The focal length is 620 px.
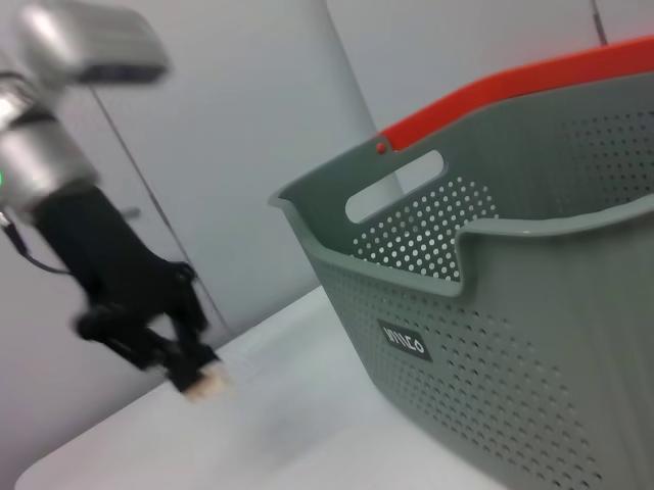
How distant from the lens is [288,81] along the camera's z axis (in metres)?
0.79

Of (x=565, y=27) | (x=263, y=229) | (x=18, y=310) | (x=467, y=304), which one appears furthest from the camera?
(x=263, y=229)

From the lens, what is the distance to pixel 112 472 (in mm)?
624

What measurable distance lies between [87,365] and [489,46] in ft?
1.93

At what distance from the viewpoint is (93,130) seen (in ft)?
2.39

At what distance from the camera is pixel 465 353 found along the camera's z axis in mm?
324

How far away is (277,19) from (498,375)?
1.963ft

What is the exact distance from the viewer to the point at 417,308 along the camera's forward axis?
341 mm

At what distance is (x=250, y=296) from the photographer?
835 millimetres

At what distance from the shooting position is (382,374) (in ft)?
1.57

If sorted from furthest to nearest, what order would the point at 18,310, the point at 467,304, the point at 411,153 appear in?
the point at 18,310 → the point at 411,153 → the point at 467,304

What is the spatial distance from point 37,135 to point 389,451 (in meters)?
0.33

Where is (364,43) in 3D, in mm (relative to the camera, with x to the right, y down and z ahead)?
(37, -245, 746)

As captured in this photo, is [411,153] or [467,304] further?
[411,153]

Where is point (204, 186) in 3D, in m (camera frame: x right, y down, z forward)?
(-0.164, -0.078, 0.788)

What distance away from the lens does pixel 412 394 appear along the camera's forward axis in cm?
43.0

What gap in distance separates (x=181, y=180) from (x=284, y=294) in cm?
20.7

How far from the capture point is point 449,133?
22.88 inches

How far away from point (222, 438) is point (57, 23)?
0.38m

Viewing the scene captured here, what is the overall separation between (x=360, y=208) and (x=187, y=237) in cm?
23.5

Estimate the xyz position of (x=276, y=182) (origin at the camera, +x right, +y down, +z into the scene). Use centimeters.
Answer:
(-7.6, -8.7, 81.7)

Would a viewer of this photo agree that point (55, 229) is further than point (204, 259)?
No

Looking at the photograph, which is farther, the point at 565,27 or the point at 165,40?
the point at 165,40
